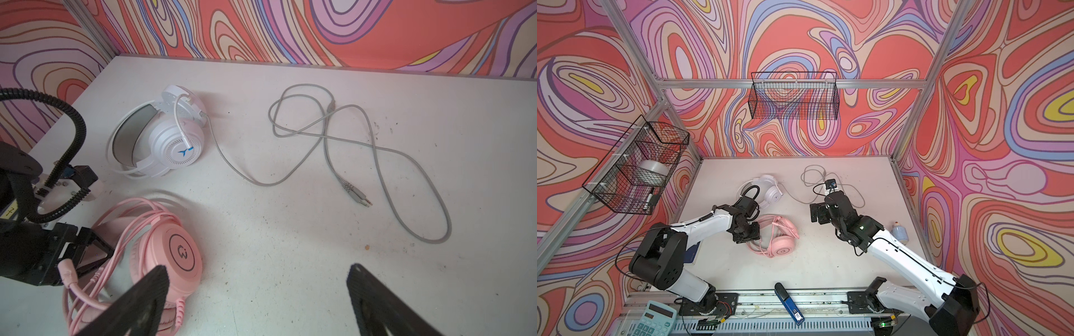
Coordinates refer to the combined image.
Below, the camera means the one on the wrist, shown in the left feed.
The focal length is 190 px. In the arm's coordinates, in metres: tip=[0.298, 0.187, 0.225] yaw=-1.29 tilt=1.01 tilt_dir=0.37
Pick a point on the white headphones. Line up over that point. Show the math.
White headphones: at (162, 139)
Going straight down, the gripper lands at: (276, 282)
Gap right in the image ≈ -0.174 m
Gap up in the image ≈ 0.195 m
Image right, in the arm's axes = (cos(yaw), sin(yaw)) = (cos(-1.29), sin(-1.29)) = (0.277, -0.961)
Image up, in the arm's axes = (-sin(yaw), cos(yaw)) = (0.961, 0.277)
Move = gap right × image right + gap up × image up = -0.174 × (0.277, -0.961) + 0.195 × (0.961, 0.277) = (0.139, 0.221) m
Goal = tip + move = (0.298, 0.187) + (0.139, 0.221) = (0.437, 0.408) m
Length of the move = √(0.139² + 0.221²) = 0.261 m
Lined up already (within 0.02 m)? 0.261 ≥ 0.02, so no
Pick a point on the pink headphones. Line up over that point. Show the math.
Pink headphones: at (174, 252)
Going straight down, the gripper lands at: (276, 282)
Gap right in the image ≈ -0.129 m
Gap up in the image ≈ 0.032 m
Image right, in the arm's axes = (cos(yaw), sin(yaw)) = (cos(-1.29), sin(-1.29)) = (0.277, -0.961)
Image up, in the arm's axes = (-sin(yaw), cos(yaw)) = (0.961, 0.277)
Move = gap right × image right + gap up × image up = -0.129 × (0.277, -0.961) + 0.032 × (0.961, 0.277) = (-0.005, 0.133) m
Goal = tip + move = (0.298, 0.187) + (-0.005, 0.133) = (0.293, 0.320) m
Length of the move = √((-0.005)² + 0.133²) = 0.133 m
Lined up already (within 0.02 m)? 0.133 ≥ 0.02, so no
